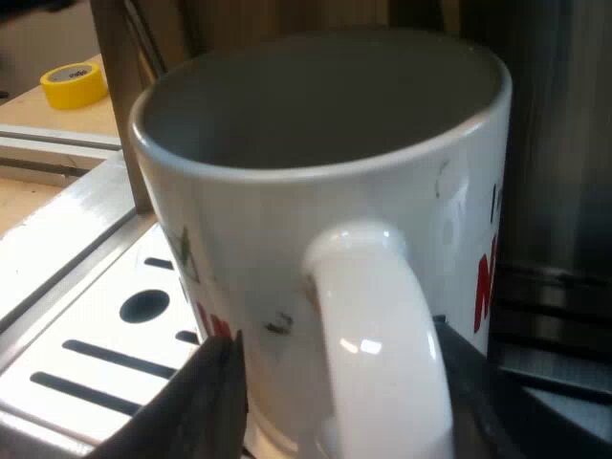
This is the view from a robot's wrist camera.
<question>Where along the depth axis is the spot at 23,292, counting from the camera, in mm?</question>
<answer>250mm</answer>
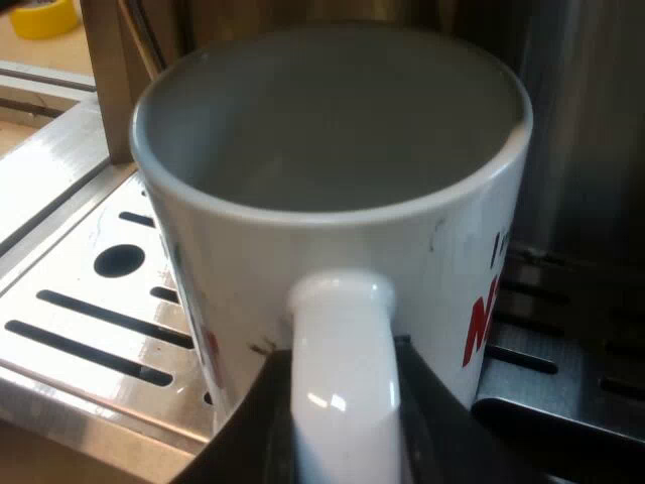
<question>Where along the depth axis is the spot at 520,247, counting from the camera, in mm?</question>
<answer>230mm</answer>
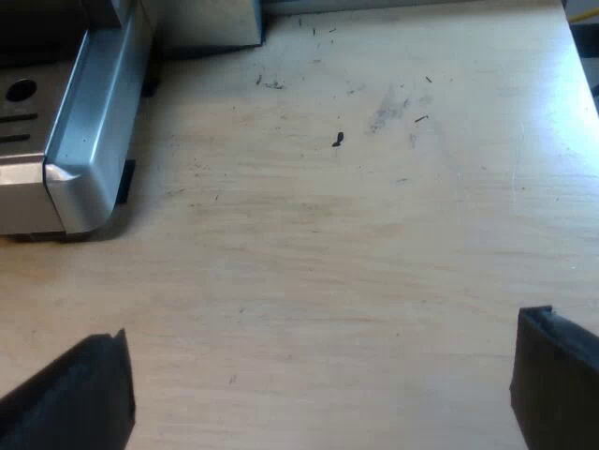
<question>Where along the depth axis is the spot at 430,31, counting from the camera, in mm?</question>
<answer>421mm</answer>
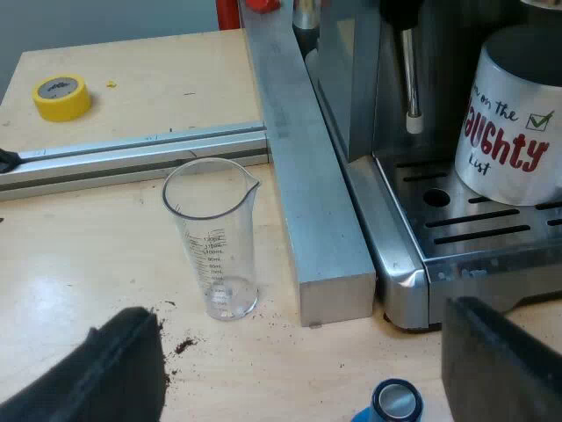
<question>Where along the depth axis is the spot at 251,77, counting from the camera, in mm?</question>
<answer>602mm</answer>
